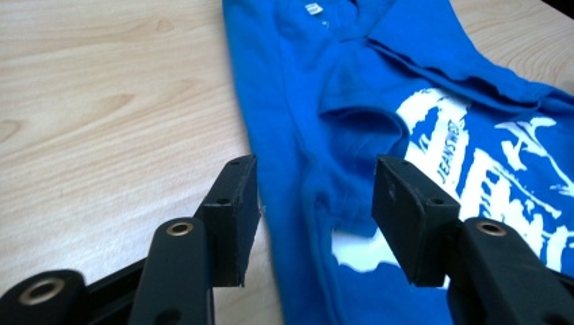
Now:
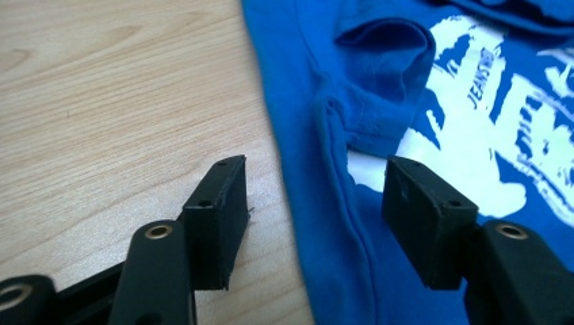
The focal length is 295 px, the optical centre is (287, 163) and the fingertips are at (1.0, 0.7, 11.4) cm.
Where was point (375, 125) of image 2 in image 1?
[357, 211]
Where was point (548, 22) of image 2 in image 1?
[503, 100]
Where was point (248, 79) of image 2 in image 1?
[238, 153]
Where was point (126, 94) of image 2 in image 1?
[120, 170]
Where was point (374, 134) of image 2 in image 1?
[356, 219]
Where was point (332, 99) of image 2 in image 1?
[319, 193]
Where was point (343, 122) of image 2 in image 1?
[328, 209]
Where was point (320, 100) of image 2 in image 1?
[308, 190]
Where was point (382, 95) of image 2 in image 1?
[363, 180]
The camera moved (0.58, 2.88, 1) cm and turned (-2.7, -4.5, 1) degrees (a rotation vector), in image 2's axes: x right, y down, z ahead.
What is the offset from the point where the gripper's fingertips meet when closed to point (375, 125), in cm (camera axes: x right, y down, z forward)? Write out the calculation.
Same point in image 1: (357, 211)
Lens distortion: small
Without the rotation = (357, 211) rotated by (2.7, 4.5, -1) degrees = (382, 196)
Parallax in y = 196 - 125 = 71 px
Pixels from centre = 196 - 163 = 33 px
Depth = (focal length * move down - pixels from centre * move ahead) / parallax = (295 * 2.88 - 33 * 1) / 71 = (849.6 - 33) / 71 = 816.6 / 71 = 11.5 cm
Right of the camera = (x - centre x) * depth / focal length = (375 - 287) * 11.5 / 295 = 3.4 cm
Down from the camera = (y - centre y) * depth / focal length = (125 - 163) * 11.5 / 295 = -1.5 cm
From the fingertips = (right, down, depth) - fingertips = (3.4, -1.5, 11.5) - (1.0, 0.7, 11.4) = (2.4, -2.2, 0.1) cm
Between the fingers? no
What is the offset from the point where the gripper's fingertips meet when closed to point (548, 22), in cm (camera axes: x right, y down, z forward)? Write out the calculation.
Same point in image 1: (503, 100)
Lens distortion: small
Without the rotation = (503, 100) rotated by (2.7, 4.5, -1) degrees = (542, 76)
Parallax in y = 76 - 22 = 54 px
Pixels from centre = 76 - 163 = -87 px
Depth = (focal length * move down - pixels from centre * move ahead) / parallax = (295 * 2.88 - (-87) * 1) / 54 = (849.6 - (-87)) / 54 = 936.6 / 54 = 17.3 cm
Right of the camera = (x - centre x) * depth / focal length = (548 - 287) * 17.3 / 295 = 15.3 cm
Down from the camera = (y - centre y) * depth / focal length = (22 - 163) * 17.3 / 295 = -8.3 cm
From the fingertips = (right, down, depth) - fingertips = (15.3, -8.3, 17.3) - (1.0, 0.7, 11.4) = (14.3, -9.0, 5.9) cm
Between the fingers? no
